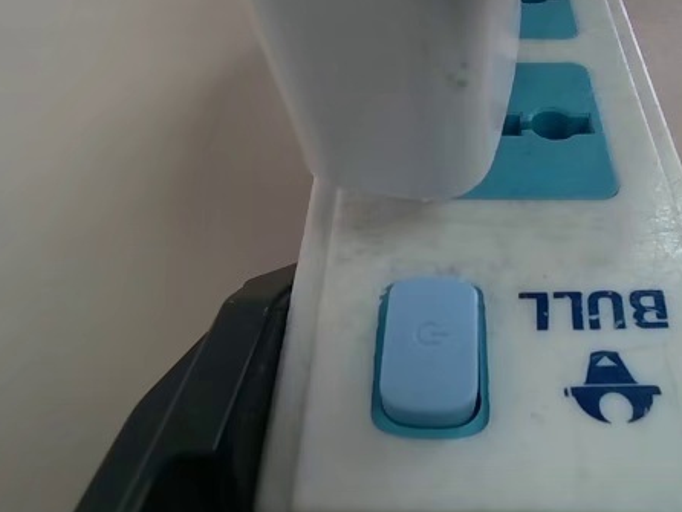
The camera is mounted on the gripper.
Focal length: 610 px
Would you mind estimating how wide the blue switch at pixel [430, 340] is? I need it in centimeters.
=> 1.1 centimeters
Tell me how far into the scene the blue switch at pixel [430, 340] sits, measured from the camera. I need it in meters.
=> Depth: 0.070 meters.
